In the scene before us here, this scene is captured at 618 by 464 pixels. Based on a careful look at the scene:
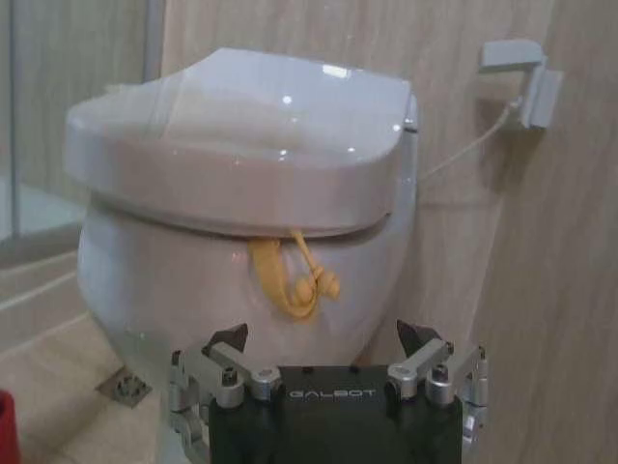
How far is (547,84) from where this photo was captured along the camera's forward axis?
637 mm

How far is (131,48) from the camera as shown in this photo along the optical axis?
91.4 centimetres

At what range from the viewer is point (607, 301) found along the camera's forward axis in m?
0.406

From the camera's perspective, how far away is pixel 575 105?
56.5 cm

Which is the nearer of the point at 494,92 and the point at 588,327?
the point at 588,327

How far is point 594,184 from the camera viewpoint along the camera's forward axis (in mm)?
477

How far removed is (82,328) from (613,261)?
3.136 ft

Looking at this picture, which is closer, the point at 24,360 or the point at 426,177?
the point at 24,360

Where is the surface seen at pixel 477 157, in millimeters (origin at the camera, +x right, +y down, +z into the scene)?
(403, -145, 746)

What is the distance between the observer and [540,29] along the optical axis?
27.19 inches

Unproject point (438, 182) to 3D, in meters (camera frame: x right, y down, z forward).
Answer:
(0.322, -0.103, 0.780)

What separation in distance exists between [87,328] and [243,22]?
0.713 meters

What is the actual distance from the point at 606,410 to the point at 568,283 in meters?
0.163

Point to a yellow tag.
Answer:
(289, 280)

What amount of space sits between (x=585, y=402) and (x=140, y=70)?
1177 millimetres

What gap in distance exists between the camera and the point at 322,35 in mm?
840

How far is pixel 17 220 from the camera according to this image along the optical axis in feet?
2.364

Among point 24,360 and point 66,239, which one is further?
point 66,239
